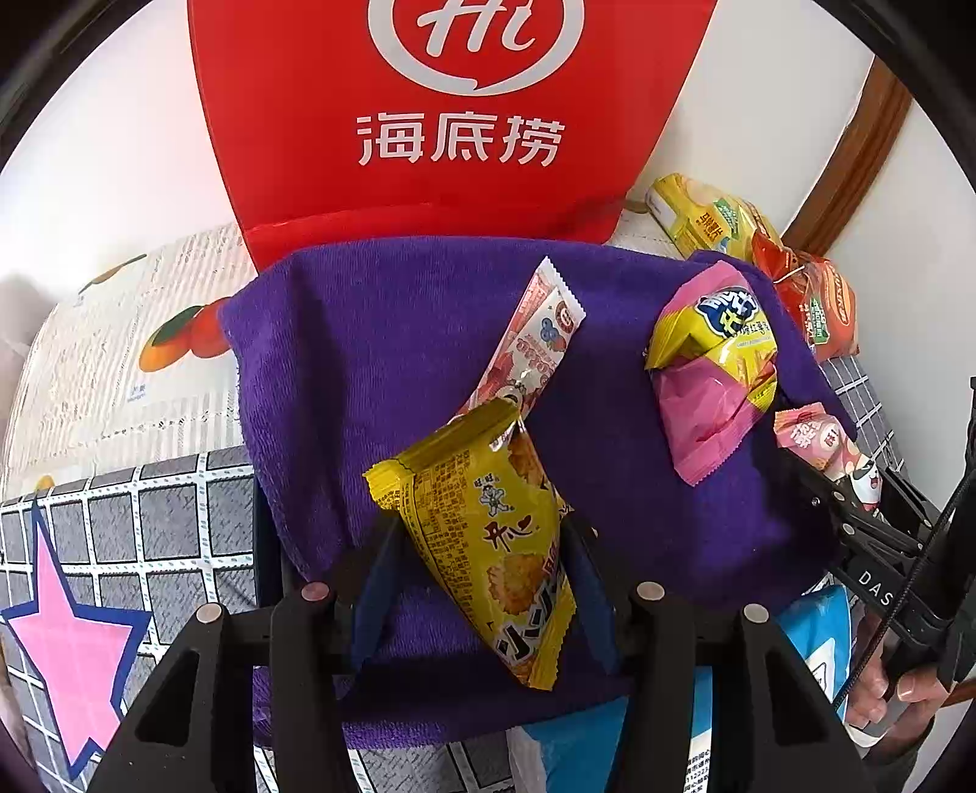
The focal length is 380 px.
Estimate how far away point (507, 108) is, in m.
0.12
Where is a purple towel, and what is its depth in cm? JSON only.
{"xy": [379, 341], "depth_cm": 17.1}
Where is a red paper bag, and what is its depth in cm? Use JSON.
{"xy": [451, 122], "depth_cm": 12.5}
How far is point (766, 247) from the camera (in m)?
0.22
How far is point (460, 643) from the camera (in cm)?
12.4
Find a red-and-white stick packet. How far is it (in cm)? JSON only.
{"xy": [531, 341], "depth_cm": 14.8}
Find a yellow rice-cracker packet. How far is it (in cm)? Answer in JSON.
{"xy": [488, 519], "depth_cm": 10.3}
